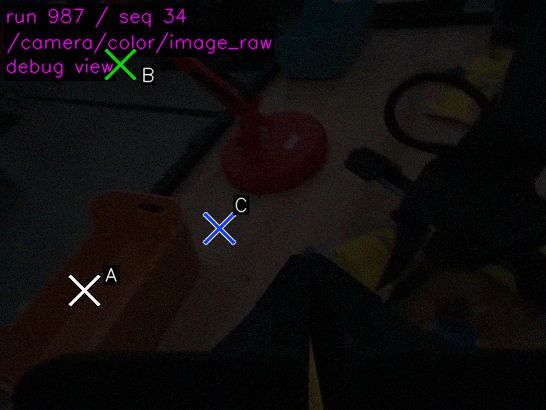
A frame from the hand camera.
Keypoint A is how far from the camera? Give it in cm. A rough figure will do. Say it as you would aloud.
Forty-one centimetres.

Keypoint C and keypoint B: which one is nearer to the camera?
Keypoint C.

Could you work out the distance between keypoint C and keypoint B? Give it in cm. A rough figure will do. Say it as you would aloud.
Three hundred forty-five centimetres.

